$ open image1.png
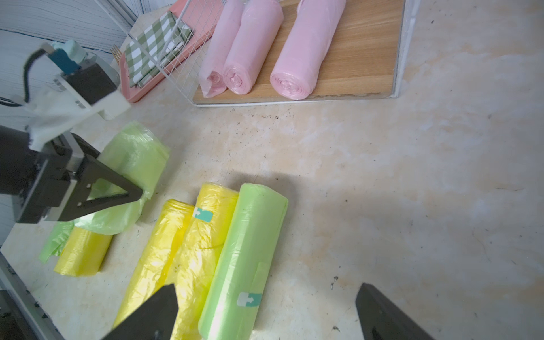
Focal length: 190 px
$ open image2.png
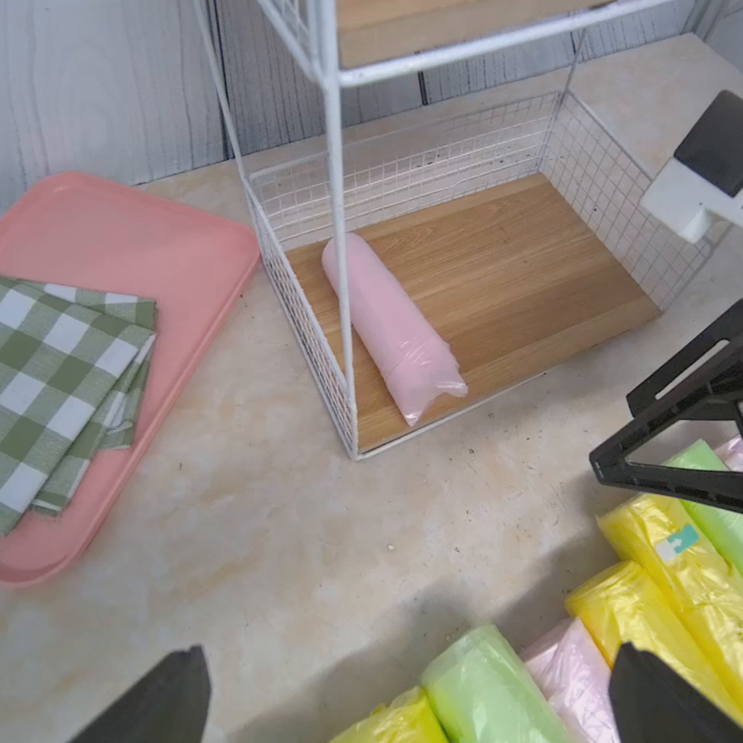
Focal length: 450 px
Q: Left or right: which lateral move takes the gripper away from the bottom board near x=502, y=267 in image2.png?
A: left
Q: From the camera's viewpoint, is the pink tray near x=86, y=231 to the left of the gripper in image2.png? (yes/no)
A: yes
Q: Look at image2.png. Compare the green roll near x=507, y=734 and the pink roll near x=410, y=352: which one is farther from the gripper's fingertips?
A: pink roll
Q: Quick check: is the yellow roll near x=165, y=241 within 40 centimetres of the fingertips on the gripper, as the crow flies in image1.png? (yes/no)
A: yes
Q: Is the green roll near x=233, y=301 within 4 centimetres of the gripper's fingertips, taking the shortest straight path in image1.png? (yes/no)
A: no
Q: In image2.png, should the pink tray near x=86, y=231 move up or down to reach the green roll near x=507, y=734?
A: down
